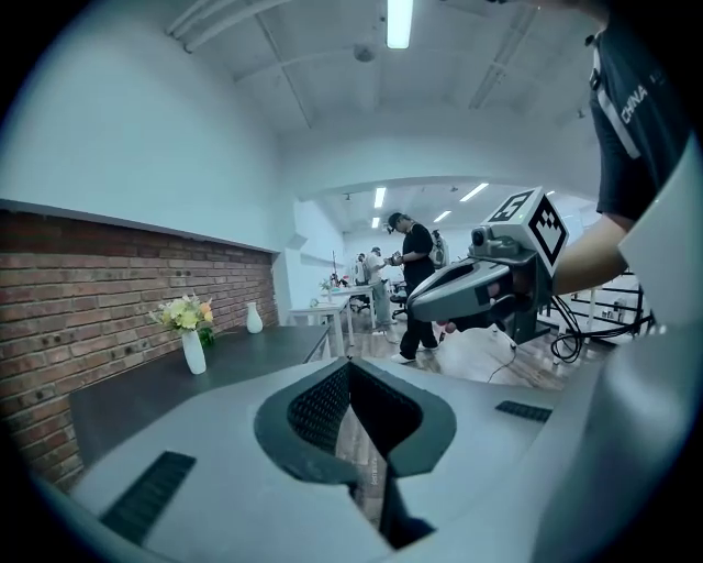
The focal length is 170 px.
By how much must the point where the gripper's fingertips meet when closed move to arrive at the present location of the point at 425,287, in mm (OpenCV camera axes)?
(75, -44, 63)

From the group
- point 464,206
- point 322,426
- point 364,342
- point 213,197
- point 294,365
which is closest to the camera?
point 322,426

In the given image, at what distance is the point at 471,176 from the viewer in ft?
5.377

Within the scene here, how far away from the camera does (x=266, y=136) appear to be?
59.65 inches

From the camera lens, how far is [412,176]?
1.739 m

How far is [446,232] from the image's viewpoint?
494.6 cm

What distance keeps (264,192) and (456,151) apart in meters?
2.431

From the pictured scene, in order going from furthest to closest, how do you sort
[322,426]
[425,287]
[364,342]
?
[364,342], [425,287], [322,426]

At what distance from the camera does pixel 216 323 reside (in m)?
1.011

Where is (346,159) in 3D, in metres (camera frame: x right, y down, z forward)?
(-0.047, -1.490, 1.814)

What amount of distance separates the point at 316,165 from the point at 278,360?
217.8cm

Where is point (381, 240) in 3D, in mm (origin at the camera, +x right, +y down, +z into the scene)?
(998, -1232, 5147)

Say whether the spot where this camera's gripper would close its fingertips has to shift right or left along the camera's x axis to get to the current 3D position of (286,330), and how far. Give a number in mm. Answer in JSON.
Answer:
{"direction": "left", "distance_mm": 447}

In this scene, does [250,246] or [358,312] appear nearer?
[250,246]

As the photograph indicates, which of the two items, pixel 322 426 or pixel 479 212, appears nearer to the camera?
pixel 322 426

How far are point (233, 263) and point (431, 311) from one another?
156.8 centimetres

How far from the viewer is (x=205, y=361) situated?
0.590 meters

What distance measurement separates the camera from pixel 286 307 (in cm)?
187.7

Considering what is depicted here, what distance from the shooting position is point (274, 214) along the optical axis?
1.759 meters

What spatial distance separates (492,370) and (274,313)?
8.015 ft

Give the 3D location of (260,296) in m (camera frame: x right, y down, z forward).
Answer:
(-0.943, 0.185, 1.619)

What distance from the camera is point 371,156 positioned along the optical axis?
1.776 m

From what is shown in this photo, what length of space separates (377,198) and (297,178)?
96.00 inches

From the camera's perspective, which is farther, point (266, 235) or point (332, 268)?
point (332, 268)

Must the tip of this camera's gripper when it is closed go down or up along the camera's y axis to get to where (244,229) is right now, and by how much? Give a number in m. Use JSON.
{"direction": "up", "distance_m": 0.480}

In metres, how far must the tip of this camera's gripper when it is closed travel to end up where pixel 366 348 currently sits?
2.388

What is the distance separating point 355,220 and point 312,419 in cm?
528.7
